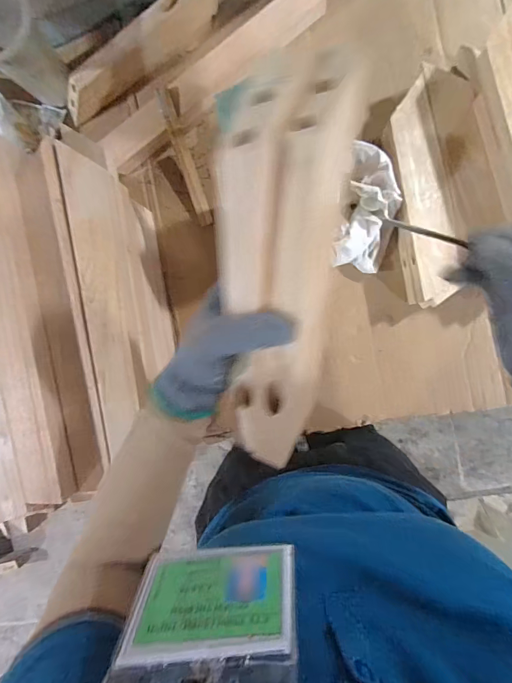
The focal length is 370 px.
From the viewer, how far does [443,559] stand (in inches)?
9.24

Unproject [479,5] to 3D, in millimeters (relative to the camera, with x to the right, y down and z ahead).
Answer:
(329, -492, 539)

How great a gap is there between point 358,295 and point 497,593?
419mm

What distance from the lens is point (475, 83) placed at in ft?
1.608

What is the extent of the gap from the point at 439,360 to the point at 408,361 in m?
0.045

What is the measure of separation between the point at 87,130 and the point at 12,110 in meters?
0.135

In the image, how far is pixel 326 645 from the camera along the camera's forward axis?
202mm

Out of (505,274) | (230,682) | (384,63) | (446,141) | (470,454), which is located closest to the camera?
(230,682)

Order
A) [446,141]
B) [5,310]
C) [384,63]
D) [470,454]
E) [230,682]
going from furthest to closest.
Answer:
[470,454] > [384,63] > [446,141] > [5,310] > [230,682]

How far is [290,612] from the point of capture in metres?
0.204

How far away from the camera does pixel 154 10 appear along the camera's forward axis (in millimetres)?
548

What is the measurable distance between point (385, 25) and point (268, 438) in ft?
2.118

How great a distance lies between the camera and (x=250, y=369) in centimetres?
29.6

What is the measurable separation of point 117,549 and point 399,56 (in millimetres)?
737

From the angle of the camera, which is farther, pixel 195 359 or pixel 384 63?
pixel 384 63

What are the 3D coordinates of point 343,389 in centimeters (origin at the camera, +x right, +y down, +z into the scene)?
(13.9, 7.7, 58.3)

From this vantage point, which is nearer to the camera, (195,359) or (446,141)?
(195,359)

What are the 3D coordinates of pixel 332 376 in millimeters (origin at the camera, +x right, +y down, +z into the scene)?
(122, 56, 584)

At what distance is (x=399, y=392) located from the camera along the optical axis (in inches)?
22.36

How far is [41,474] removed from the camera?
1.449 ft

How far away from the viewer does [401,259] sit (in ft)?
1.829

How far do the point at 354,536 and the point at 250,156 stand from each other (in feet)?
0.846

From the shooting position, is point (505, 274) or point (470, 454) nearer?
point (505, 274)
